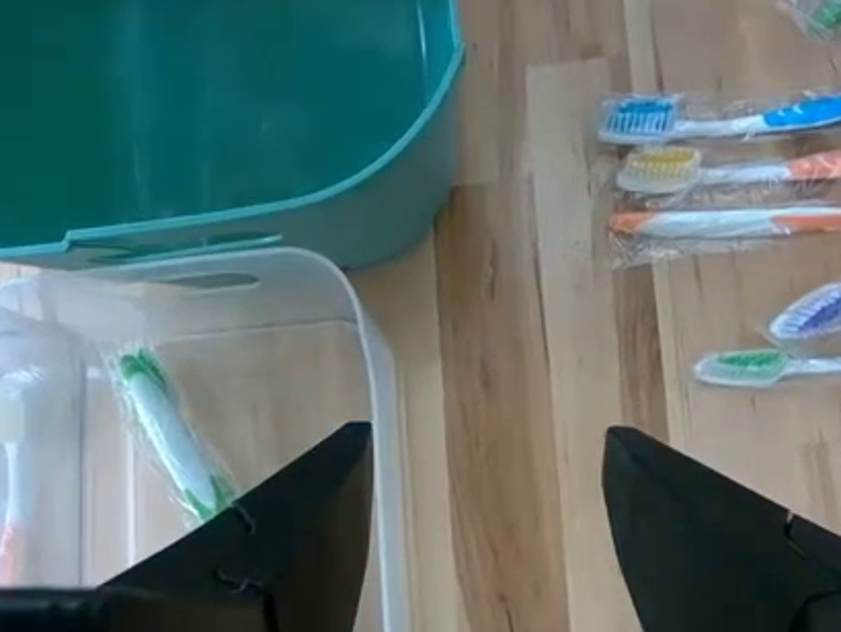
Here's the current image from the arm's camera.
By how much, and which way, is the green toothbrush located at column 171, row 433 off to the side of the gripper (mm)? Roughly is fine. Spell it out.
left: one hundred sixteen millimetres

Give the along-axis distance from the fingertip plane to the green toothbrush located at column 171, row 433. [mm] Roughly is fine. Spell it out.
one hundred forty-four millimetres

